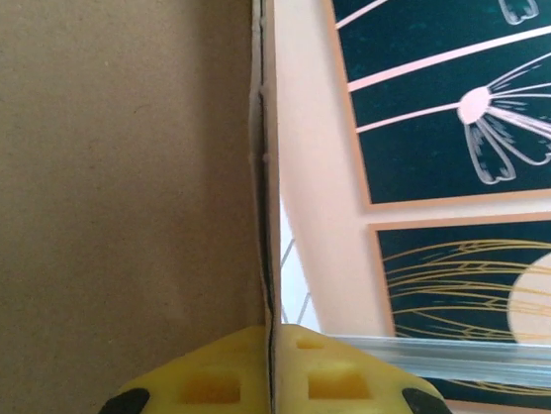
**camera to the spot at pixel 319,258 distance pls
Report lengths in mm.**
614 mm

**How far back from the lens is the spot at pixel 450,351? Report lengths in mm.**
615 mm

**Estimate the distance from the camera to the spot at pixel 374,184. Report lengths in mm.**
529 mm

**If I'm looking through this camera, how far away is the spot at pixel 391,154? Report lengths in mm.**
502 mm

**From this vantage point, how far off is the spot at pixel 399,237? Report lengths in mm.**
558 mm

**Find the real distance, not the image one, between the spot at pixel 391,154 and the spot at pixel 425,90. Report lengths in mm.**
87 mm

**Looking at this photo, is the spot at pixel 425,90 farther from the camera than the spot at pixel 362,377? Yes or no?**
yes

